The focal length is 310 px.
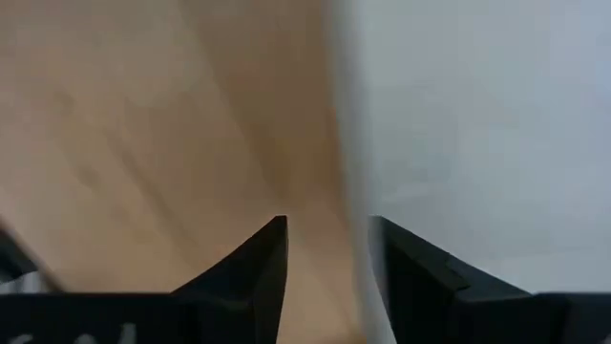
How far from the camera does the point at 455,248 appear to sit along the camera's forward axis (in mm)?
126

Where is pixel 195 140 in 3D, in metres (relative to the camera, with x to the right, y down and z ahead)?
(-0.040, -0.012, 0.114)

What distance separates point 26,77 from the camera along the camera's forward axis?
0.349 ft

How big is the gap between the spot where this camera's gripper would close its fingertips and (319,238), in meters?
0.021

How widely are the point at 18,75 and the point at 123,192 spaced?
0.052 m

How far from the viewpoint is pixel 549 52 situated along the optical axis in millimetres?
100

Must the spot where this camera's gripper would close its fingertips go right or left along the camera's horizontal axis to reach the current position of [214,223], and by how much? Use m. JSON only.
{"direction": "left", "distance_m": 0.047}

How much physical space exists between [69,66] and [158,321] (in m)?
0.109

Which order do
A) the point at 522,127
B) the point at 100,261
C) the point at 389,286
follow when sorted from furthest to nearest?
the point at 100,261 > the point at 522,127 > the point at 389,286

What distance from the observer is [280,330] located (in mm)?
141

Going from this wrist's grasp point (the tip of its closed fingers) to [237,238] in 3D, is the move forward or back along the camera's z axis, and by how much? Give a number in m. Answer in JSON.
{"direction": "forward", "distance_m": 0.019}

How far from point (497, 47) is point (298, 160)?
0.251ft

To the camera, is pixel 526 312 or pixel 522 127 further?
pixel 522 127

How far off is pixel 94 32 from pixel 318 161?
8.7cm

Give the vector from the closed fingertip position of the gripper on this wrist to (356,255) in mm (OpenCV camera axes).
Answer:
(12, 16, 22)

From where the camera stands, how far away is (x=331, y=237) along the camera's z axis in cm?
12.8

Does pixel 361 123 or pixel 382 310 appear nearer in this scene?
pixel 361 123

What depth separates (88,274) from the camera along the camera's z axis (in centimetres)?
13.6

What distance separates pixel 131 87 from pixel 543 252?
171 mm

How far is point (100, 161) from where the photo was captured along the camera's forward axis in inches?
4.62

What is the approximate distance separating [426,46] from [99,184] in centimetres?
13.0

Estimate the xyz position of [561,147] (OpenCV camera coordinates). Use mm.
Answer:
(93, -10, 111)

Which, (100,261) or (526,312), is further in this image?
(100,261)

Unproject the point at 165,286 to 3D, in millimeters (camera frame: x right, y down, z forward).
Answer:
(-61, 50, 137)

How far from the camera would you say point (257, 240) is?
3.28 inches

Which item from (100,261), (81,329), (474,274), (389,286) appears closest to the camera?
(81,329)

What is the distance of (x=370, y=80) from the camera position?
0.346ft
